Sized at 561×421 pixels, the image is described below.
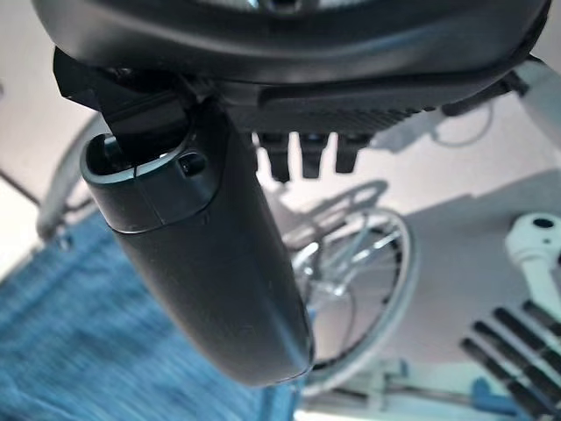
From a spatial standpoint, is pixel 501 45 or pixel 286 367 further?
pixel 286 367

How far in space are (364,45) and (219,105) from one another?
1.51 inches

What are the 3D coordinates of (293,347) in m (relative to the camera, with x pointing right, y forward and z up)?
(0.005, 0.101, -0.049)

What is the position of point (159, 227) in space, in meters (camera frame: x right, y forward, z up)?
(-0.031, 0.069, -0.002)

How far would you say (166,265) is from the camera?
0.074 meters

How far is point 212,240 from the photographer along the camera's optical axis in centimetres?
7.3

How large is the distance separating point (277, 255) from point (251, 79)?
52mm

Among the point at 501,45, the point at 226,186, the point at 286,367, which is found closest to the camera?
the point at 501,45

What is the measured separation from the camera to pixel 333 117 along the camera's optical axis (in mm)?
86

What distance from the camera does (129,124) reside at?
62 millimetres

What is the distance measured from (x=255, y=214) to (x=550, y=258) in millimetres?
761

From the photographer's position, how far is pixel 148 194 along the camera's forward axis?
65 mm

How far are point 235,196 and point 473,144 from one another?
0.703 metres

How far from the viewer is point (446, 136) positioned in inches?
23.47

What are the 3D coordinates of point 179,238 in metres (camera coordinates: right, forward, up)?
(-0.027, 0.071, -0.005)

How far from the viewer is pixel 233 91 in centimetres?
6.6

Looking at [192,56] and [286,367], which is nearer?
[192,56]

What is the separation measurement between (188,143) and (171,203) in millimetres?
15

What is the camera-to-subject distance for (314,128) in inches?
3.94

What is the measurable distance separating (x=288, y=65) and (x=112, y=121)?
4.2 cm

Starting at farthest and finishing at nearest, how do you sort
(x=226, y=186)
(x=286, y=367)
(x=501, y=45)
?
(x=286, y=367)
(x=226, y=186)
(x=501, y=45)

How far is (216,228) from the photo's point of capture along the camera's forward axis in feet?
0.237
